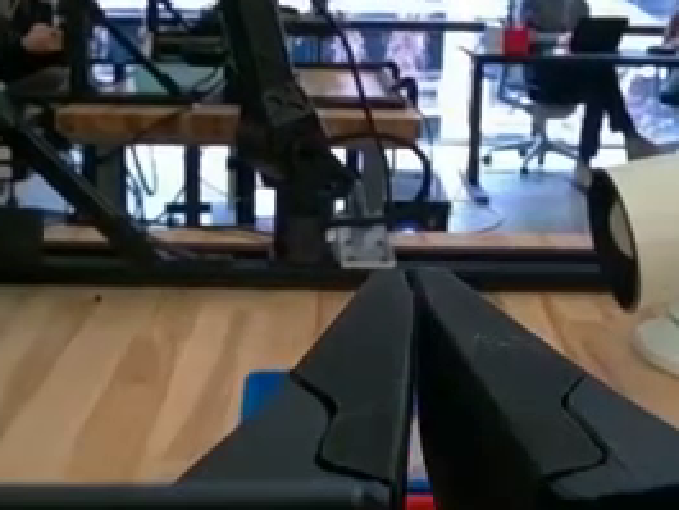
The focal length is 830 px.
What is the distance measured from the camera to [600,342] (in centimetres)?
66.1

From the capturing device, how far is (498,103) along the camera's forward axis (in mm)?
4024

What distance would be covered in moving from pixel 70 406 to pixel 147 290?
20.9 centimetres

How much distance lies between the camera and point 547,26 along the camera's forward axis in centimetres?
379.5

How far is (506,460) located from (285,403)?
1.9 cm

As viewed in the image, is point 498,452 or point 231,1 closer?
point 498,452

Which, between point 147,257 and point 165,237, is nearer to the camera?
point 147,257

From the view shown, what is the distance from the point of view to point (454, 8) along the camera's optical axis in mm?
4228

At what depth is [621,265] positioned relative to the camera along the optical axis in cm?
61.4

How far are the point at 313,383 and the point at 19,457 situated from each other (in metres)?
0.470

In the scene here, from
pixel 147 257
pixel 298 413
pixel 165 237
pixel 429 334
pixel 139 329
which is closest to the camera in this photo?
pixel 298 413

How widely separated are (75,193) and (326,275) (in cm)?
23.5

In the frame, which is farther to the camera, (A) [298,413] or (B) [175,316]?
(B) [175,316]

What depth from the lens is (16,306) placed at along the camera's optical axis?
2.337ft

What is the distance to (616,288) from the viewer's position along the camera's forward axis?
0.632 m

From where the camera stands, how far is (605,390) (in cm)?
7.3

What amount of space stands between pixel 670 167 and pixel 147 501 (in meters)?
0.606

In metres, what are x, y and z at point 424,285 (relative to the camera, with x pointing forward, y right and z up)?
(0.101, 0.010, -0.003)

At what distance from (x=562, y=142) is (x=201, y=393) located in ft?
11.915

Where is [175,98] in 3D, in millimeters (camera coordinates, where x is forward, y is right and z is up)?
(1768, -351, 336)

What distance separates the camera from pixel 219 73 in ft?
6.306

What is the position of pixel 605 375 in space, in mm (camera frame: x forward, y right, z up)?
(606, 191, -85)

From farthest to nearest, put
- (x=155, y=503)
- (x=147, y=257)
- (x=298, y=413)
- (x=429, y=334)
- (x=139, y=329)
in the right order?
1. (x=147, y=257)
2. (x=139, y=329)
3. (x=429, y=334)
4. (x=298, y=413)
5. (x=155, y=503)
